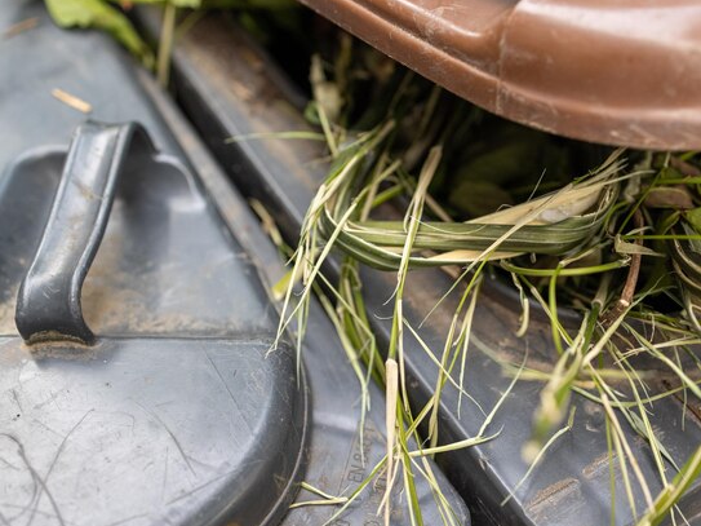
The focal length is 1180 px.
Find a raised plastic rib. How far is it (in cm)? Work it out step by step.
Location: (75, 230)
Edge pixels: (36, 341), (114, 124)
Apparent span = sqrt((114 - 36)^2 + (341 - 124)^2) = 231 px
True span: about 11.4 cm
Depth = focal length * true span / apparent span = 1180 * 11.4 / 231 = 58.2 cm
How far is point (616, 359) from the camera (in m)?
0.584
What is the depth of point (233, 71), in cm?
77.3
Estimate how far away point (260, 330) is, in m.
0.608
